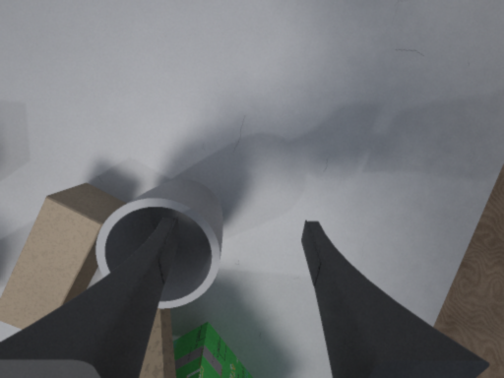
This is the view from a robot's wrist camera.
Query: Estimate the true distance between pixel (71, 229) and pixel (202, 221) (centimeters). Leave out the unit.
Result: 9
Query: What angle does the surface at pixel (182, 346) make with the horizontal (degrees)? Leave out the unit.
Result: 90
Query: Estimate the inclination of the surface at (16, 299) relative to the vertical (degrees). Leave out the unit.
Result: 90
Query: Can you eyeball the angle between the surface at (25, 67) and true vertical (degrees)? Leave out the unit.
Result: 90
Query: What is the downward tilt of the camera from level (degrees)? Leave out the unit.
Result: 76
